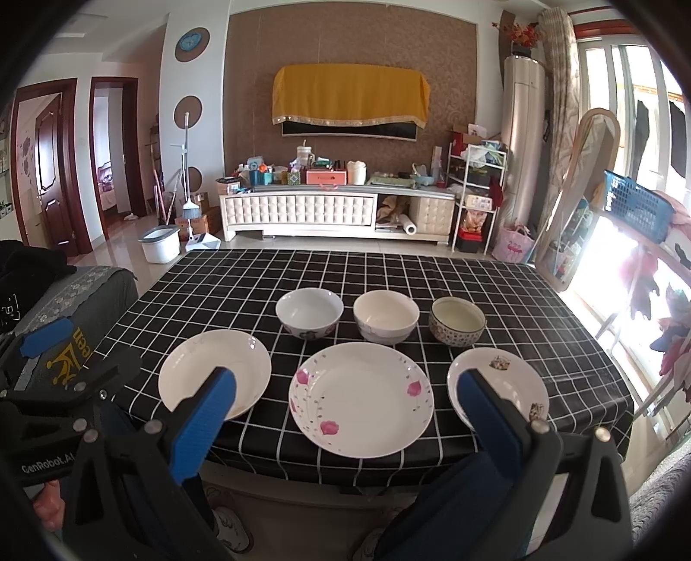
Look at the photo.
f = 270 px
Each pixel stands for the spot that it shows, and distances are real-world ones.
<question>How far does point column 529, row 281 sit from point column 376, row 114?</question>
<answer>~161.5 cm.</answer>
<question>How far into the scene is point column 225, row 385, counting from the camera?</question>
<answer>~9.4 cm.</answer>
<question>the depth at point column 529, row 281?</question>
<answer>~64.9 cm.</answer>
<question>distance between point column 193, row 446 and point column 432, row 358?</question>
<answer>~39.9 cm.</answer>
<question>Please compare point column 376, row 114 and point column 432, row 358 and say which is nearer to the camera.</question>
<answer>Point column 432, row 358.</answer>
<question>From where the camera is, is point column 193, row 446 the more distant one compared to point column 234, row 196? True or false?</question>
<answer>False.</answer>
<question>What's the range from the camera to point column 420, row 393?</question>
<answer>~32.6 cm.</answer>
